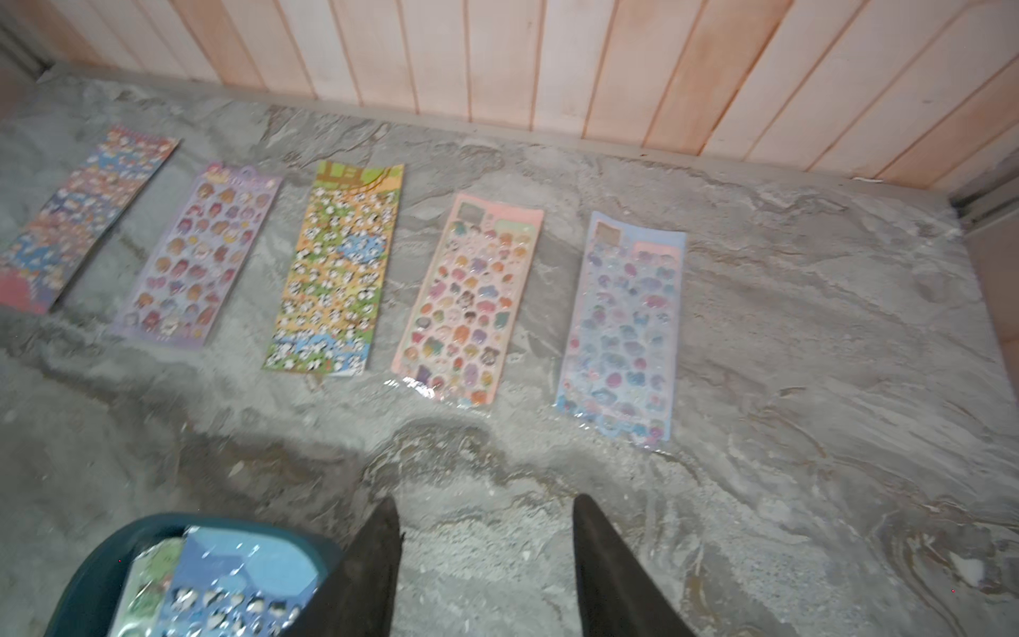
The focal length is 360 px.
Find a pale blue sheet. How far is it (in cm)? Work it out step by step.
Location: (620, 324)
Edge pixels: (608, 435), (649, 229)
Apparent span = sqrt((649 - 608)^2 + (435 - 229)^2) = 210 px
Physical span: about 19.6 cm
Distance from the camera = focal length * physical span / apparent span = 360 * 19.6 / 210 = 33.6 cm
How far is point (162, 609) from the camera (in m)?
0.231
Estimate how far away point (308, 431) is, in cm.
30.3
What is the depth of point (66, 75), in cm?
49.0
